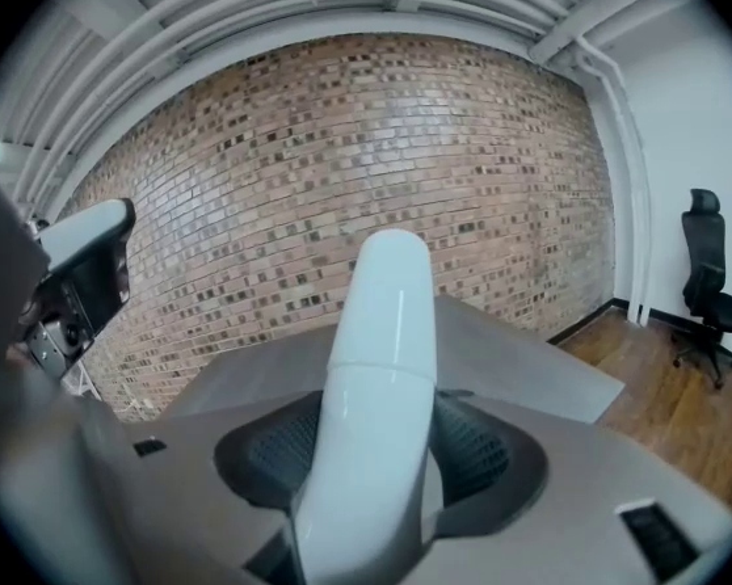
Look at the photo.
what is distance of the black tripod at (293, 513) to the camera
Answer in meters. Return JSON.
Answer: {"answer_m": null}
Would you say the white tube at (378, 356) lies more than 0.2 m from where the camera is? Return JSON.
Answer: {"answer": false}
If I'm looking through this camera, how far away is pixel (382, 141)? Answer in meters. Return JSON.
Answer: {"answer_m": 0.824}
